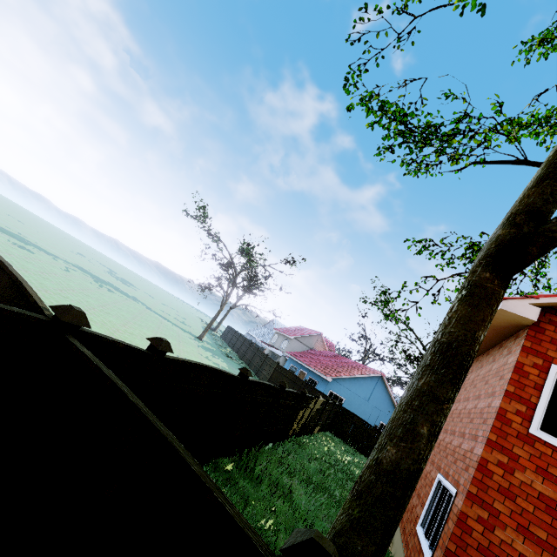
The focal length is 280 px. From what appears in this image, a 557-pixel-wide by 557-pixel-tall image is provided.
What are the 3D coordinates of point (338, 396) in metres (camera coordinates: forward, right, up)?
(26.70, 5.72, -11.31)

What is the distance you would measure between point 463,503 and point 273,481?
4826 millimetres

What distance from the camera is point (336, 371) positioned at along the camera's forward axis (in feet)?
91.1

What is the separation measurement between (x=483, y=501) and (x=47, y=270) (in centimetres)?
2245

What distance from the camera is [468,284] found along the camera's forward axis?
13.7ft

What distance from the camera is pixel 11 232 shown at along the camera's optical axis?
901 inches

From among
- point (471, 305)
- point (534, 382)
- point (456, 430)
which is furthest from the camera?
point (456, 430)

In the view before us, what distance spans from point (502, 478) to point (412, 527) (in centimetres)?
372

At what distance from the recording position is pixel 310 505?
7.61 meters

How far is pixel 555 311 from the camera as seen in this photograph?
5.77 m

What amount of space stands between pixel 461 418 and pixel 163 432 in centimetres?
841

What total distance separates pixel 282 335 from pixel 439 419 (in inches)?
1788

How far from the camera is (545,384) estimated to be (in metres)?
5.31

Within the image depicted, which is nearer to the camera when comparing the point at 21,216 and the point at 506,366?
the point at 506,366

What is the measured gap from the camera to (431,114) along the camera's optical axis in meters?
8.27

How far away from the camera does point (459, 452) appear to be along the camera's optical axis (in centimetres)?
645

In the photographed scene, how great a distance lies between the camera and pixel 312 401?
45.2 ft

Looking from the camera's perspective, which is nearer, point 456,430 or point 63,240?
point 456,430

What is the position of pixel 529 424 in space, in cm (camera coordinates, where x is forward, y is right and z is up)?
(516, 466, -270)

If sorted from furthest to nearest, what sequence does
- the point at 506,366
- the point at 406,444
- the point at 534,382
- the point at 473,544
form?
the point at 506,366 > the point at 534,382 > the point at 473,544 > the point at 406,444

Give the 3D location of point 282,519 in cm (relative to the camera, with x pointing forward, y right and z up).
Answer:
(654, 9, -565)

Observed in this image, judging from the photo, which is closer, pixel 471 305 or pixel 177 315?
pixel 471 305

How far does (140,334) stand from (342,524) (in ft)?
49.6
